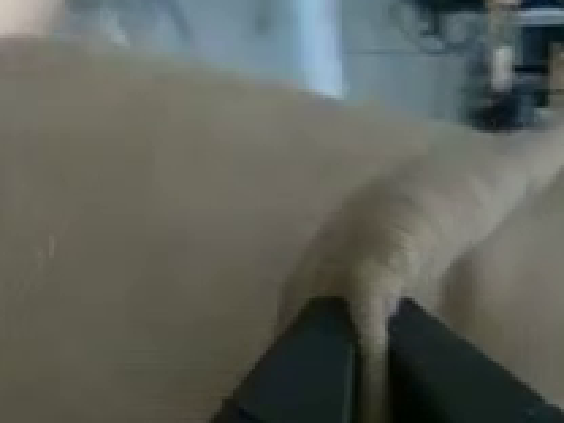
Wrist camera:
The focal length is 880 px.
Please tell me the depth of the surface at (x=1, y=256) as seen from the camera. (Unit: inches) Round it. 5 inches.
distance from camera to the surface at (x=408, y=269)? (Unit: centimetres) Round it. Roughly 10 centimetres from the viewpoint.
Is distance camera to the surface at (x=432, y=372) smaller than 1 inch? no
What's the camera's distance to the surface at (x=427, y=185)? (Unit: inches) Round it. It's about 4 inches away.
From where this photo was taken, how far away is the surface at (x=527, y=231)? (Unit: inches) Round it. Approximately 5 inches.
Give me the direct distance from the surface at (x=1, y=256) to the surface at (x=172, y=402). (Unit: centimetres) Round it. That's roughly 3 centimetres.
